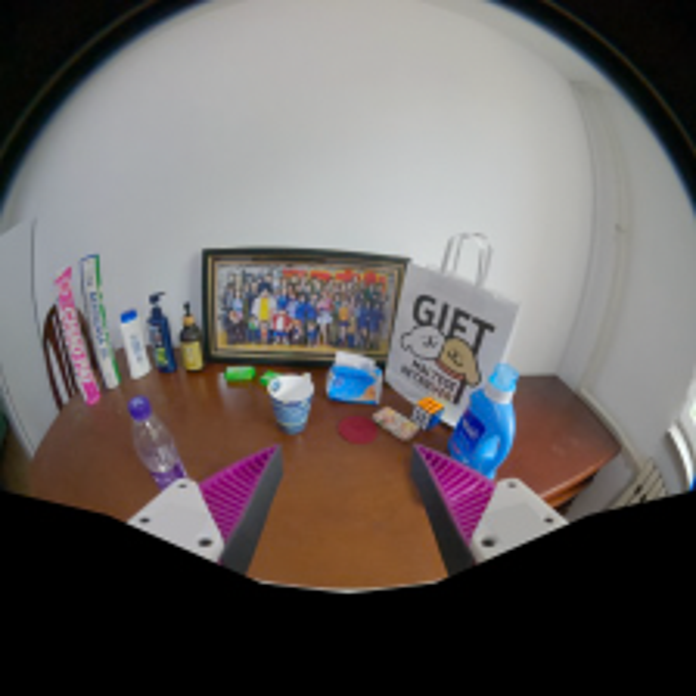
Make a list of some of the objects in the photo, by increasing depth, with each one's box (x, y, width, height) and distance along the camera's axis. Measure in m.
1. clear plastic water bottle: [127, 398, 59, 90]; 0.265 m
2. blue detergent bottle: [447, 364, 72, 114]; 0.452 m
3. white lotion bottle: [121, 311, 31, 68]; 0.574 m
4. blue and white paper cup: [267, 376, 47, 59]; 0.578 m
5. white gift bag: [385, 233, 134, 193]; 0.591 m
6. red round coaster: [339, 416, 40, 28]; 0.598 m
7. rubik's cube: [410, 398, 34, 31]; 0.598 m
8. dark blue pump bottle: [149, 292, 28, 81]; 0.616 m
9. brown glass bottle: [180, 301, 25, 72]; 0.659 m
10. blue tissue pack: [326, 364, 56, 40]; 0.681 m
11. framed group photo: [202, 249, 208, 115]; 0.748 m

